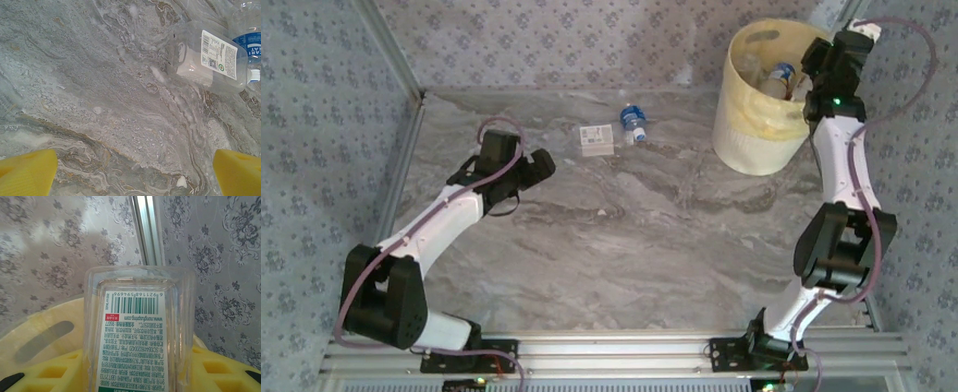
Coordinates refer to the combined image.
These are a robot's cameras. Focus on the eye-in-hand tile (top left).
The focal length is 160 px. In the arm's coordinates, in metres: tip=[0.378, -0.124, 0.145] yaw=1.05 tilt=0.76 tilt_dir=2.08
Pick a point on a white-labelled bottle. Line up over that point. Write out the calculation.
White-labelled bottle: at (212, 57)
Going straight down, the gripper lands at: (91, 141)
Gap right in the image: about 0.169 m
Gap up in the image: about 0.126 m
Image right, in the arm's axes = (cos(yaw), sin(yaw)) = (cos(1.05), sin(1.05)) = (0.498, 0.867)
Image up, in the arm's axes = (-sin(yaw), cos(yaw)) = (-0.867, 0.498)
Move = gap right * image right + gap up * image up = 0.169 * (0.498, 0.867) + 0.126 * (-0.867, 0.498) = (-0.025, 0.209) m
Target = tip + move = (0.378, -0.124) + (-0.025, 0.209) = (0.353, 0.085) m
Length of the move = sqrt((-0.025)^2 + 0.209^2) = 0.210 m
Lined up to begin with (within 0.02 m)? 0.210 >= 0.02, so no
